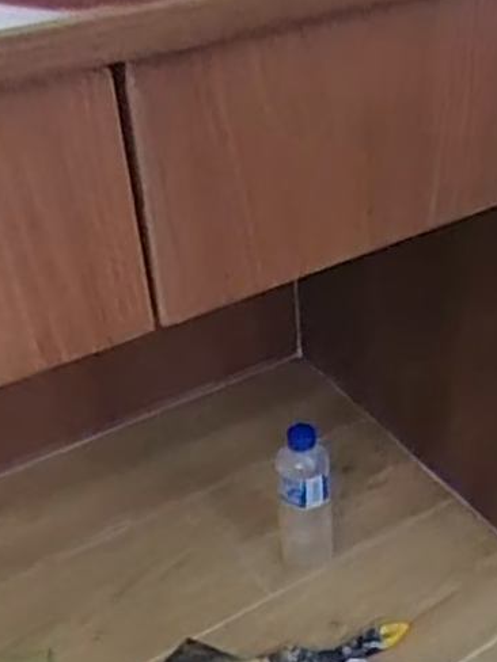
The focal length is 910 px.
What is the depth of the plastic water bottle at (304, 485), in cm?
106.8
